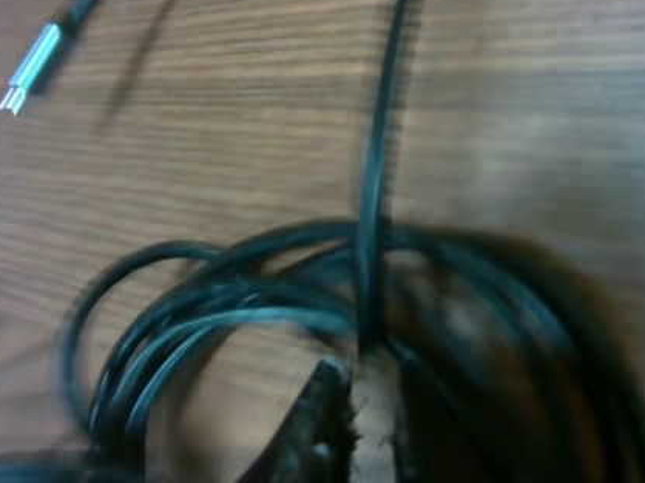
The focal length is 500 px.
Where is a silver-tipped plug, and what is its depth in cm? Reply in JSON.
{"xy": [36, 65], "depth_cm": 20.0}
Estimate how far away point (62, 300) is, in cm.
17.0
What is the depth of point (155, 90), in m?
0.168
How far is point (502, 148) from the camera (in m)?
0.115
